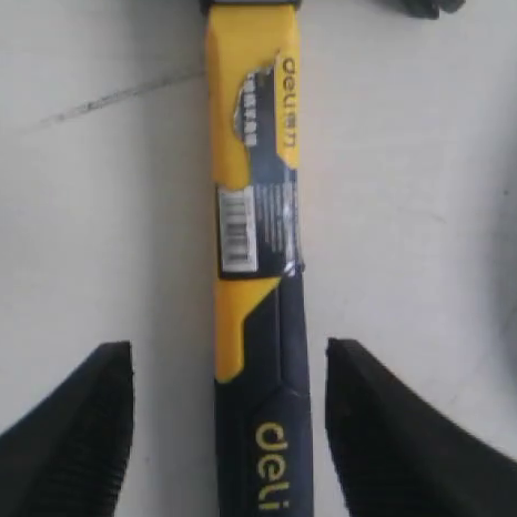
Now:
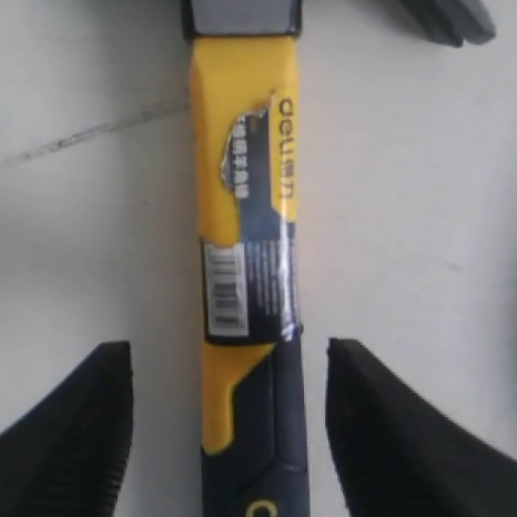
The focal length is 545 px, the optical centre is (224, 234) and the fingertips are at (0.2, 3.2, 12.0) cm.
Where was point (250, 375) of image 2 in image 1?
[258, 307]
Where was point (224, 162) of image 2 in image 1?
[236, 114]
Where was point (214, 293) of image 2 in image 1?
[227, 233]
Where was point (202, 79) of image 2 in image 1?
[217, 40]
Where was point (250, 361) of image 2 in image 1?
[258, 294]
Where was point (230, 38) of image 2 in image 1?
[241, 6]
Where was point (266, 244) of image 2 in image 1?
[272, 187]
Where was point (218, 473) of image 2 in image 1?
[229, 399]
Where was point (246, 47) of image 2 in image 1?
[255, 13]
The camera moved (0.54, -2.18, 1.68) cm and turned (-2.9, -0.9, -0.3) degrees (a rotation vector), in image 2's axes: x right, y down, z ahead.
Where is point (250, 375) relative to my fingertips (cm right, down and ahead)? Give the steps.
Match in image 1: (258, 307)
Lens distortion: small
Without the rotation = (258, 307) rotated by (2.9, 0.9, 0.3) degrees = (266, 279)
Parallax in y = 279 - 375 = -96 px
Pixels from centre = 279 - 234 = 45 px
Depth = (focal length · move down - pixels from centre · move ahead) / parallax = (545 · (-2.18) - 45 · 1.68) / (-96) = (-1188.1 - 75.6) / (-96) = -1263.7 / (-96) = 13.2 cm
Right of the camera = (x - centre x) · depth / focal length = (250 - 224) · 13.2 / 545 = 0.6 cm
Down from the camera = (y - centre y) · depth / focal length = (375 - 234) · 13.2 / 545 = 3.4 cm
Offset = (right, down, depth) - fingertips = (0.6, 3.4, 13.2) - (0.2, 3.2, 12.0) = (0.4, 0.2, 1.2) cm
If I closed now, would that point be between the fingertips? maybe
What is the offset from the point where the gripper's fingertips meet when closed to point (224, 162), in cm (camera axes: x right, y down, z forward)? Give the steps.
Match in image 1: (236, 114)
Lens distortion: small
Without the rotation = (236, 114) rotated by (2.9, 0.9, 0.3) degrees = (245, 85)
Parallax in y = 85 - 162 = -77 px
Pixels from centre = 85 - 234 = -149 px
Depth = (focal length · move down - pixels from centre · move ahead) / parallax = (545 · (-2.18) - (-149) · 1.68) / (-77) = (-1188.1 - (-250.32)) / (-77) = -937.78 / (-77) = 12.2 cm
Right of the camera = (x - centre x) · depth / focal length = (224 - 224) · 12.2 / 545 = 0.0 cm
Down from the camera = (y - centre y) · depth / focal length = (162 - 234) · 12.2 / 545 = -1.6 cm
Offset = (right, down, depth) - fingertips = (0.0, -1.6, 12.2) - (0.2, 3.2, 12.0) = (-0.2, -4.8, 0.2) cm
If I closed now, would that point be between the fingertips? no
